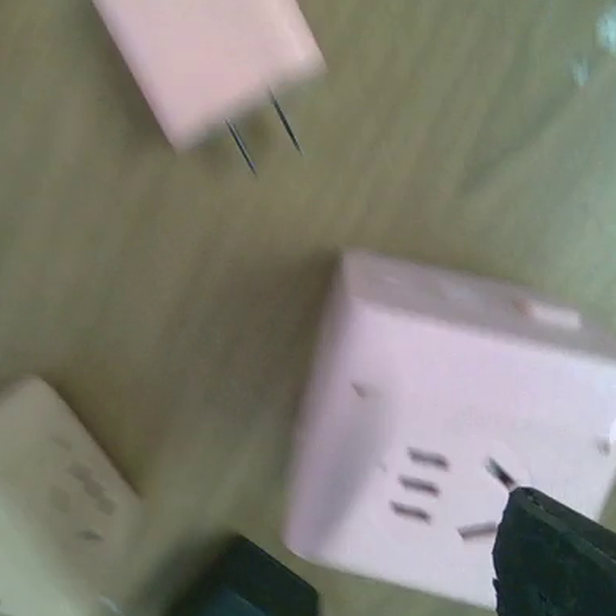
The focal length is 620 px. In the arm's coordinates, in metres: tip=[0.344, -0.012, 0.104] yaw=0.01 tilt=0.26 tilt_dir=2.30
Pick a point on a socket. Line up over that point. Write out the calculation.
Socket: at (461, 388)
Where the gripper would land: (278, 343)
Offset right in the image ≈ 0.039 m
Offset up in the image ≈ 0.012 m, after correcting for the viewing angle (in raw pixels, the point is below the landing spot)
Image right, in the arm's axes = (cos(yaw), sin(yaw)) = (cos(0.01), sin(0.01)) = (1.000, 0.010)
Image up, in the arm's axes = (-sin(yaw), cos(yaw)) = (-0.010, 1.000)
Move = offset right × image right + offset up × image up = 0.039 × (1.000, 0.010) + 0.012 × (-0.010, 1.000) = (0.039, 0.012) m
New position = tip + move = (0.344, -0.012) + (0.039, 0.012) = (0.383, 0.000) m
Length of the move = √(0.039² + 0.012²) = 0.041 m
Lined up before moving (within 0.02 m)? 0.041 ≥ 0.02, so no
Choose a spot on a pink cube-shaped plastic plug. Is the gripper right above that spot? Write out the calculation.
Pink cube-shaped plastic plug: at (197, 3)
Where the gripper would land: (278, 343)
Offset right in the image ≈ -0.017 m
Offset up in the image ≈ 0.087 m
Image right, in the arm's axes = (cos(yaw), sin(yaw)) = (cos(0.01), sin(0.01)) = (1.000, 0.010)
Image up, in the arm's axes = (-sin(yaw), cos(yaw)) = (-0.010, 1.000)
Move = offset right × image right + offset up × image up = -0.017 × (1.000, 0.010) + 0.087 × (-0.010, 1.000) = (-0.018, 0.087) m
New position = tip + move = (0.344, -0.012) + (-0.018, 0.087) = (0.326, 0.075) m
Length of the move = √((-0.018)² + 0.087²) = 0.089 m
Lined up (within 0.02 m)? 0.089 ≥ 0.02, so no
